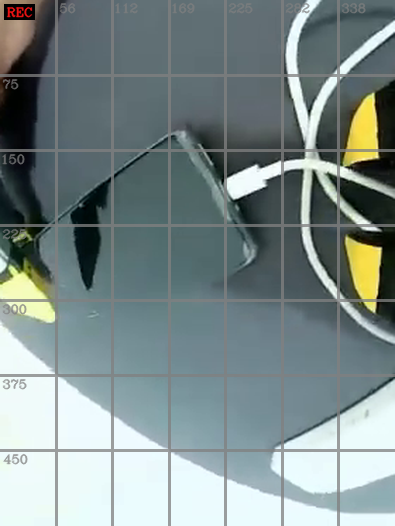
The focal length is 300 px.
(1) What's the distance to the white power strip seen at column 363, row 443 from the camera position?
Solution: 17 cm
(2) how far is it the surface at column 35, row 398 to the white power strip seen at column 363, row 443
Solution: 41 cm
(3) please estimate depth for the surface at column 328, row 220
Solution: 13 cm
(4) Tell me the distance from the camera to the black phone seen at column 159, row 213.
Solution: 16 cm
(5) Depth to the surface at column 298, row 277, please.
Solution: 15 cm
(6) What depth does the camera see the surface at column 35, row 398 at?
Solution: 36 cm
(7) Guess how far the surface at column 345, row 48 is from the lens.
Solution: 9 cm
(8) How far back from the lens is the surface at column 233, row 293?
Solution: 18 cm
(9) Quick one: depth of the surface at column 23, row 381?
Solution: 37 cm
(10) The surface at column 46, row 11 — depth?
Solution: 12 cm
